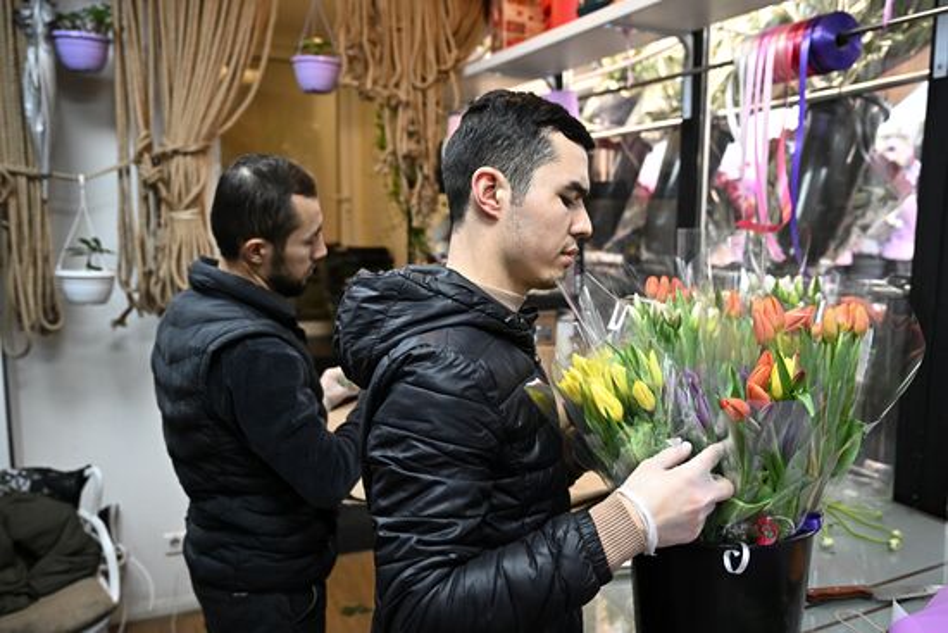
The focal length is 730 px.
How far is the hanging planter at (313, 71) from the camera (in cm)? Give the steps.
Endpoints: (292, 68), (341, 68)
True size ~ 17.0 cm
Size in pixels = 341 - 292 = 49 px
Distance from the camera = focal length * true size / size in pixels = 730 * 17.0 / 49 = 253.3 cm
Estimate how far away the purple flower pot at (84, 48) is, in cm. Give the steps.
Endpoints: (52, 43), (109, 43)
True size ~ 18.3 cm
Size in pixels = 109 - 52 = 57 px
Distance from the camera = focal length * true size / size in pixels = 730 * 18.3 / 57 = 234.4 cm
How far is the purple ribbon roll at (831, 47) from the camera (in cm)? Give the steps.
Endpoints: (835, 11), (835, 71)
True size ~ 12.0 cm
Size in pixels = 71 - 11 = 60 px
Distance from the camera = focal length * true size / size in pixels = 730 * 12.0 / 60 = 146.0 cm
